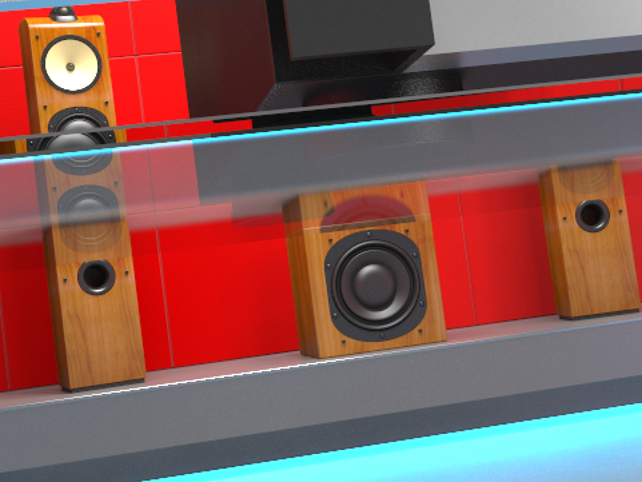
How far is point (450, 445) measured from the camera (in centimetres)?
303

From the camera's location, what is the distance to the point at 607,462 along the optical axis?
2.48 meters

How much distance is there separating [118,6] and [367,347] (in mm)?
1412

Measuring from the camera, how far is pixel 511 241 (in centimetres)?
394

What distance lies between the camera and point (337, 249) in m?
3.22

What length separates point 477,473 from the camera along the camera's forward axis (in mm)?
2565

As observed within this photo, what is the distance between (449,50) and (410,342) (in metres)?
2.95

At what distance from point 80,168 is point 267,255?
351 centimetres

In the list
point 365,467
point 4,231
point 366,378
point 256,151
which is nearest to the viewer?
point 256,151

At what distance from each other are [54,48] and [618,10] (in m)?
3.00

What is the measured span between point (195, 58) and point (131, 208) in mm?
162

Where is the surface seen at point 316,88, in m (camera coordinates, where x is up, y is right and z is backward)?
(0.05, 0.00, -0.35)

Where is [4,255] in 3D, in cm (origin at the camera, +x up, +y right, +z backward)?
(-1, -16, -61)

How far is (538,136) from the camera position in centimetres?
36

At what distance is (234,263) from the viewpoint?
3.79 metres

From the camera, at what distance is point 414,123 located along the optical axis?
29 cm

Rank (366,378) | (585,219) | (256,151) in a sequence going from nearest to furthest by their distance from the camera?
(256,151) < (366,378) < (585,219)

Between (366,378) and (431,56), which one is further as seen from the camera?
(366,378)

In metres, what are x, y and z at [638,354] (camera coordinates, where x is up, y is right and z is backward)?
(-0.30, 0.85, -3.16)

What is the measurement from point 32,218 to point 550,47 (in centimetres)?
19

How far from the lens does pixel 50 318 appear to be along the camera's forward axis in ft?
12.1

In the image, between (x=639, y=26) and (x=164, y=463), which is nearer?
(x=639, y=26)

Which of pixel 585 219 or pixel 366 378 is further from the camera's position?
pixel 585 219
